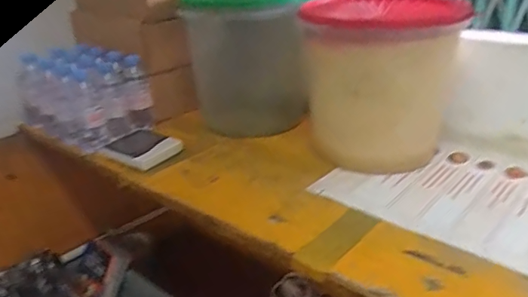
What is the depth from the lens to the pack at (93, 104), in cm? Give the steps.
Opposite edges: (21, 98), (151, 98)
Physical size parallel to the image plane ≈ 25.8 cm
Size in pixels = 151 − 21 = 130 px
Focal length ≈ 470 px
Depth = focal length × physical size ÷ size in pixels = 470 × 25.8 ÷ 130 = 93.3 cm
